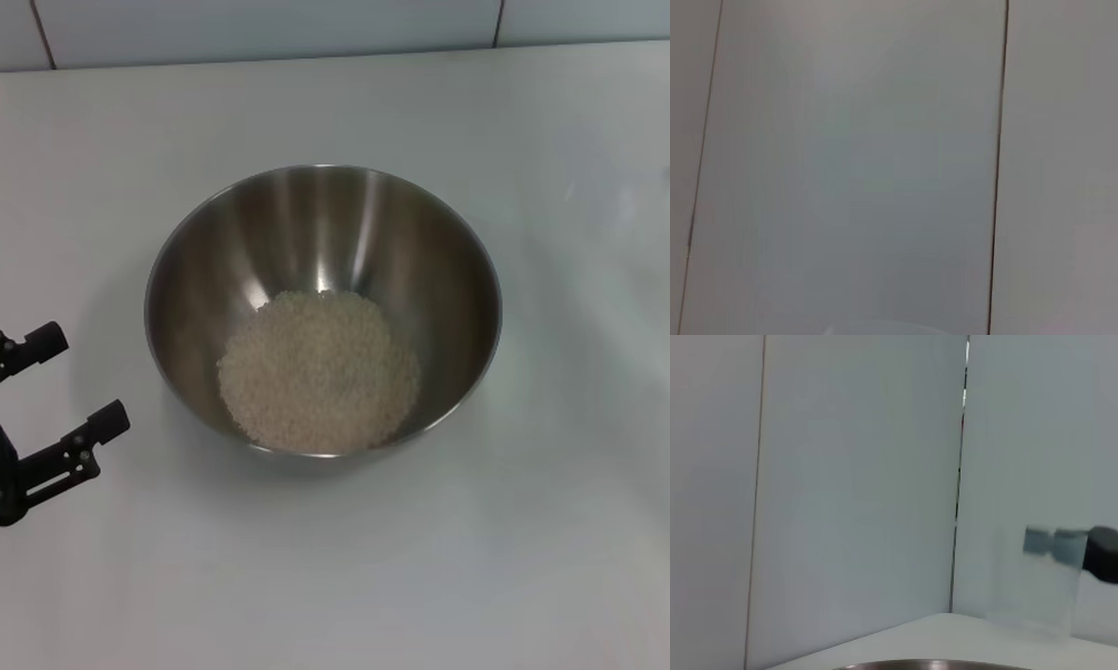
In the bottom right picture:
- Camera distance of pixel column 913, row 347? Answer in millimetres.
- 890 millimetres
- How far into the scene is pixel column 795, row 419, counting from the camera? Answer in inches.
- 27.7 inches
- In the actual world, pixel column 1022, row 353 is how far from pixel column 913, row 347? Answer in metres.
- 0.184 metres
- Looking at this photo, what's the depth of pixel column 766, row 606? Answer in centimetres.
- 68.5 centimetres
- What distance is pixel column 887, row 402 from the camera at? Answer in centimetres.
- 84.7 centimetres
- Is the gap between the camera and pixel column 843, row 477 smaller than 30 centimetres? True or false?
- False
